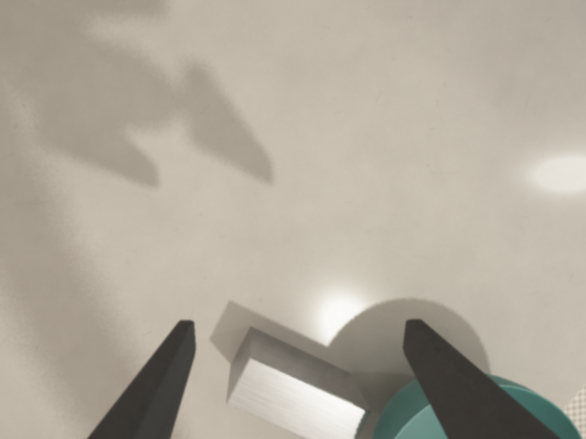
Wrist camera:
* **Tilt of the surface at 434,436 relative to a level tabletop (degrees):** 0
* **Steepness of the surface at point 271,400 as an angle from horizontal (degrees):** 0
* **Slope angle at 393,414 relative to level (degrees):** 71
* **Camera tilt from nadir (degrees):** 10
